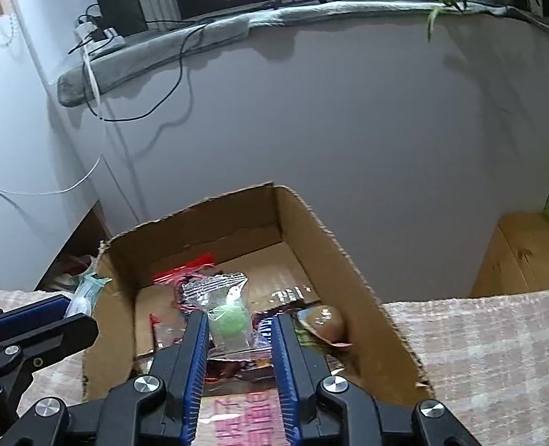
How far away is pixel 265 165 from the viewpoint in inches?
24.71

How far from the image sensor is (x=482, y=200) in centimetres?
61.5

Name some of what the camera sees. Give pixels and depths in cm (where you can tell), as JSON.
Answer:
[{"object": "wooden stool", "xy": [519, 258]}, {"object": "green candy", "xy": [229, 317], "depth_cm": 11.6}]

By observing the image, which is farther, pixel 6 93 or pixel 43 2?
pixel 43 2

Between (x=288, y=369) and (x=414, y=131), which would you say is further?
(x=414, y=131)

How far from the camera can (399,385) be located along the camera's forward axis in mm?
149

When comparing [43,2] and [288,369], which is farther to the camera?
[43,2]

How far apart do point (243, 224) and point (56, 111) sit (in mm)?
590

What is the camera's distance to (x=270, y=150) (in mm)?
606

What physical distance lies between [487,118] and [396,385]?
569 mm

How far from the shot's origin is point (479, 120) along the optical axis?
509 millimetres

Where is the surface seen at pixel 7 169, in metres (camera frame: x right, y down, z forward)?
(-0.493, -0.110, 0.453)

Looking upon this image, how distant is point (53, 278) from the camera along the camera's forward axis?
67.5 centimetres

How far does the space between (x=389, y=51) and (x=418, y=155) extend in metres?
0.204

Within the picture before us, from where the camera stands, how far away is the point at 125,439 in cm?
5.2

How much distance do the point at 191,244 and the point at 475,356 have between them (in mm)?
252

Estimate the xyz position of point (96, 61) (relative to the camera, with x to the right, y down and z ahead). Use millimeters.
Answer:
(-333, -322, 507)

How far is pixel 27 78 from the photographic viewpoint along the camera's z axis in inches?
18.92
